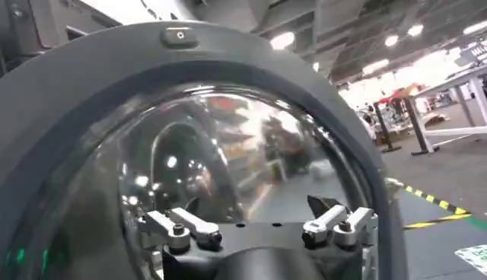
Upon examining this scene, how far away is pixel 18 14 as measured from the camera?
0.367 meters

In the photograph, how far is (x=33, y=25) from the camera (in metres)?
0.372

